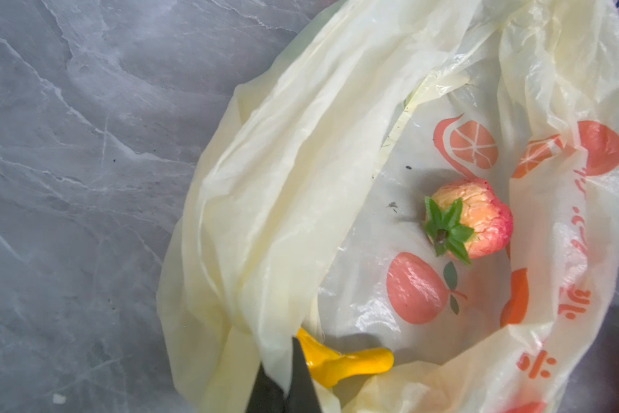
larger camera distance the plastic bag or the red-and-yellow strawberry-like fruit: The plastic bag
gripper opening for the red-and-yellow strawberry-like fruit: 5.5 centimeters
